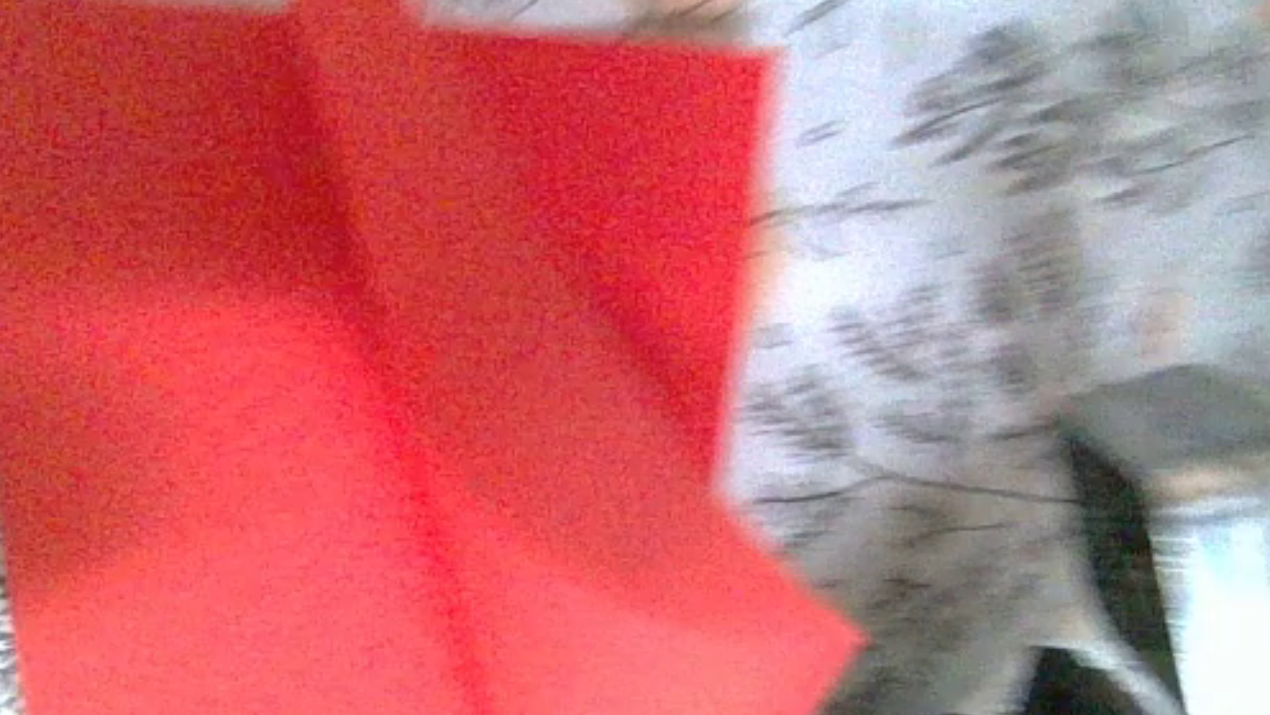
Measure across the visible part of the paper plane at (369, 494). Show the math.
Actual span ≈ 9.7 cm
Edges: (6, 544), (724, 447)
Apparent span = √((724 − 6)² + (544 − 447)²) = 725 px
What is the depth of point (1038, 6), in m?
0.156
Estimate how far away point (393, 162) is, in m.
0.111
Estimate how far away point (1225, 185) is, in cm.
19.6
